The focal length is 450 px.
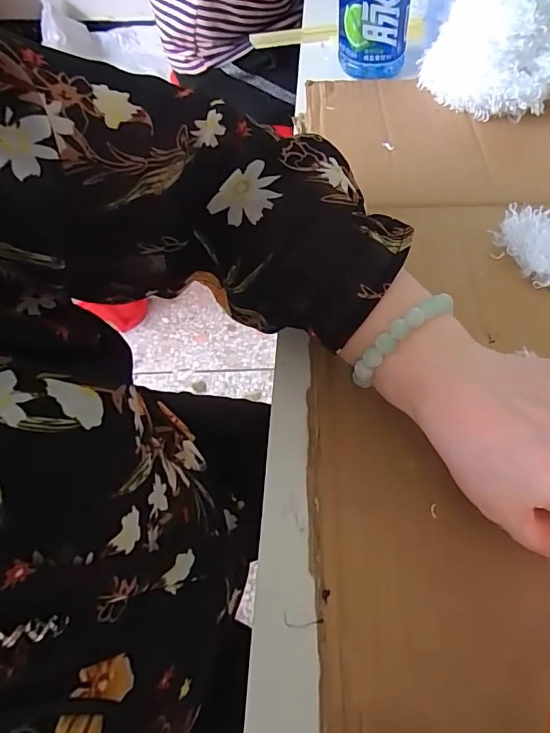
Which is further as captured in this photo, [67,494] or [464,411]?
[67,494]

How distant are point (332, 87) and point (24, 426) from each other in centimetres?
41.3

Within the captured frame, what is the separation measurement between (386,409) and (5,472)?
172 mm

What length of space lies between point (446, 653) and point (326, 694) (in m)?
0.056

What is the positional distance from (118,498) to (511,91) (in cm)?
41.3

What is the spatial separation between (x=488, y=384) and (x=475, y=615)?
0.356 ft

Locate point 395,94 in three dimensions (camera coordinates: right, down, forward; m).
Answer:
(0.126, -0.282, 0.412)

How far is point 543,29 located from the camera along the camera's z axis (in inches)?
12.37

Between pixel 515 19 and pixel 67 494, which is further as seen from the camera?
pixel 515 19

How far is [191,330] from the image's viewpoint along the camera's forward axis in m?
1.274

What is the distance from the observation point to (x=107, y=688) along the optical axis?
263 millimetres

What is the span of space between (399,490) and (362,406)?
0.160ft

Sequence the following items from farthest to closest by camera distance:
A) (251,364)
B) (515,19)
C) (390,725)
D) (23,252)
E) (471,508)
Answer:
(251,364), (515,19), (471,508), (390,725), (23,252)

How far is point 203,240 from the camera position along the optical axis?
0.247 m

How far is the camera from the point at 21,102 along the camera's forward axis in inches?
6.59

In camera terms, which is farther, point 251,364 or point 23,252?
point 251,364

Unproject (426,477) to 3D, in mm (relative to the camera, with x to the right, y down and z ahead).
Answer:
(86, 57, 246)

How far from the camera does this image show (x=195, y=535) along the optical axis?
0.323 meters

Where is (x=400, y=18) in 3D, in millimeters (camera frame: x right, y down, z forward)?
(124, -342, 379)

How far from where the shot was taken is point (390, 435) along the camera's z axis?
0.256 metres

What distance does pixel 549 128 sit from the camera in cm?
36.1

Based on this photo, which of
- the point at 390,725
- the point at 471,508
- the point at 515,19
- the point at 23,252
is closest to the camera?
the point at 23,252

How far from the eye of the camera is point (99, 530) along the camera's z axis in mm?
233
